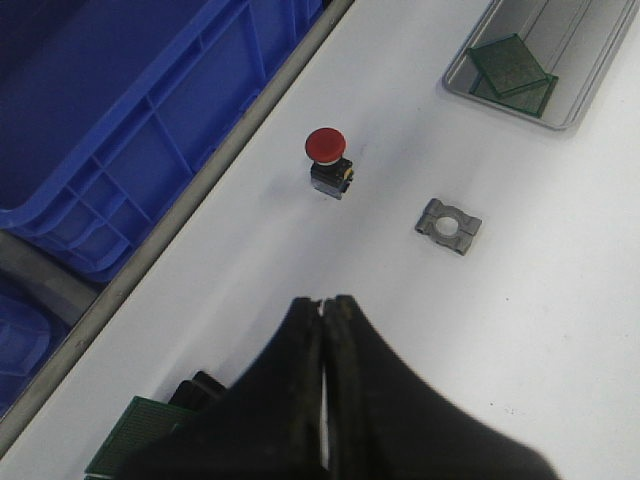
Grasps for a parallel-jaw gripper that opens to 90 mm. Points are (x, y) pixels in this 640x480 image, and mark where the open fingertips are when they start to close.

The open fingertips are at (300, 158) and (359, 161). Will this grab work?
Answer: Yes

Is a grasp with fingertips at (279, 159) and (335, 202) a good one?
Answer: No

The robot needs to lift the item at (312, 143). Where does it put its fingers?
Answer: [[300, 168], [358, 153]]

